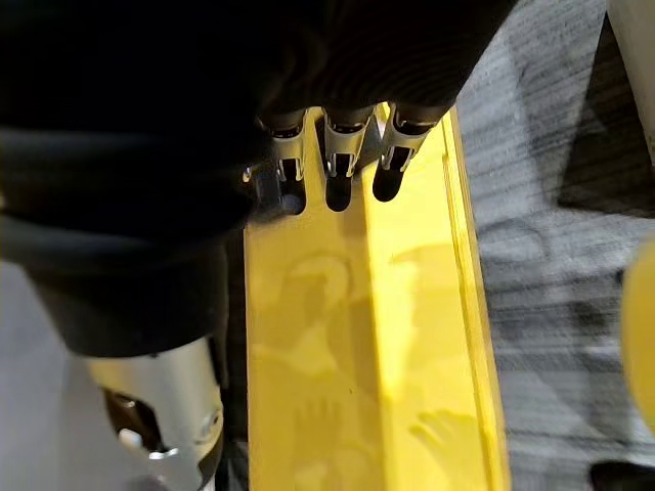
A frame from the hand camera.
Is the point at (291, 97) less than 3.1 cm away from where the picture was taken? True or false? False
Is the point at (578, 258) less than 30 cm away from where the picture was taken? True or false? False
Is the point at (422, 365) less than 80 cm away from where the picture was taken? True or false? True
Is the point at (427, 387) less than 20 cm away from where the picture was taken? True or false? False
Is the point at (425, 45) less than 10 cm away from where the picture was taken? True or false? True
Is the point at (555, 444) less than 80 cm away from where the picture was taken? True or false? True
